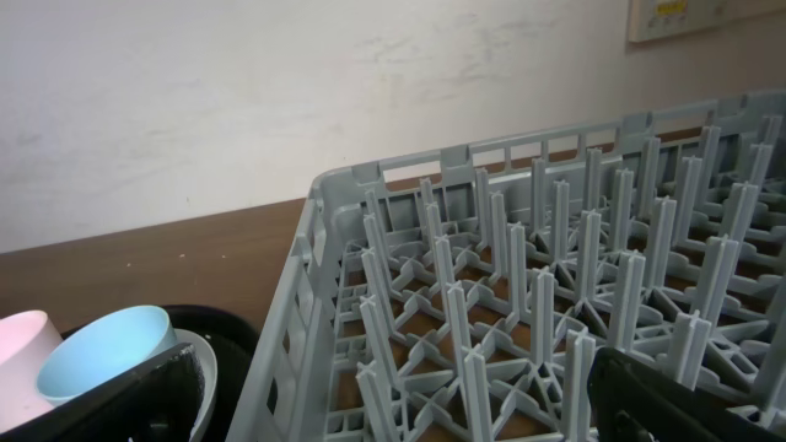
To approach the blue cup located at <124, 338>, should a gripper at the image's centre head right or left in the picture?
left
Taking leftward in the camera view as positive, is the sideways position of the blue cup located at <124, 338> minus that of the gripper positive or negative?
positive
